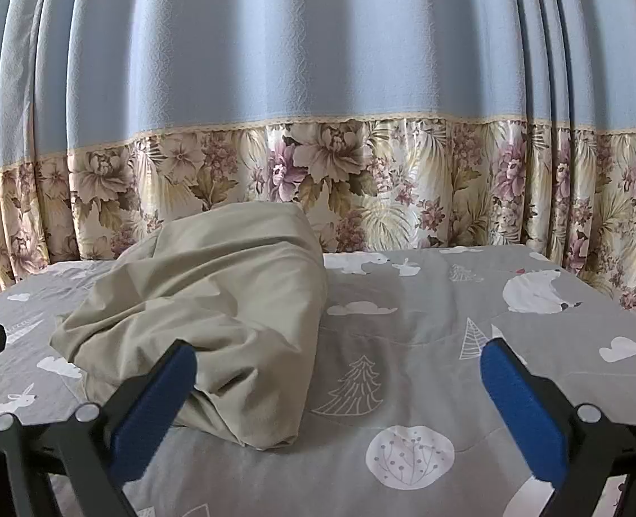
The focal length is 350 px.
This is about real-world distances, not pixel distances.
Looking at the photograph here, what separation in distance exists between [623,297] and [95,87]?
126.0cm

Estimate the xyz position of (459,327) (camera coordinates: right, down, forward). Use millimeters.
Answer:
(153, 77, 351)

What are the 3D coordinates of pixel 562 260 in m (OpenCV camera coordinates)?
(0.538, 0.013, 0.626)

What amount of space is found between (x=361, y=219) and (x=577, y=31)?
63.5 centimetres

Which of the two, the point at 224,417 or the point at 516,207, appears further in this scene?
the point at 516,207

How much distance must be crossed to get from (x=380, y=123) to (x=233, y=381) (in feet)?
1.794

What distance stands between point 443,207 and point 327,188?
221 mm

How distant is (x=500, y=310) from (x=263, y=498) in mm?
331

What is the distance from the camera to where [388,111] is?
0.584 metres

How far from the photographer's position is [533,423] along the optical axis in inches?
2.74

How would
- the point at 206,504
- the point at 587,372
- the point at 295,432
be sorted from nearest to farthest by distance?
the point at 206,504, the point at 295,432, the point at 587,372

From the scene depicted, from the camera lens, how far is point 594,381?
0.737 feet

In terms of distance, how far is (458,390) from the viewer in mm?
259

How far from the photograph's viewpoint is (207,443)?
22.3 cm

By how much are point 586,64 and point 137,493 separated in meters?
0.907

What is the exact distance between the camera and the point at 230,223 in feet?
1.136

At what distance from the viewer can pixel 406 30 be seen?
504 mm

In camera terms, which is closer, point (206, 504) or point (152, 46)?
point (206, 504)

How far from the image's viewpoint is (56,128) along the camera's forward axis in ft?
1.927

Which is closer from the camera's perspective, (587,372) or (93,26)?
(587,372)

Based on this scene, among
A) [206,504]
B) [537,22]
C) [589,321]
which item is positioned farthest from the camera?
[537,22]

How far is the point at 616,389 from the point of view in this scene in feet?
0.674

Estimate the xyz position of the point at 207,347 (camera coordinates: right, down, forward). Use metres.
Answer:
(-0.072, 0.059, 0.213)
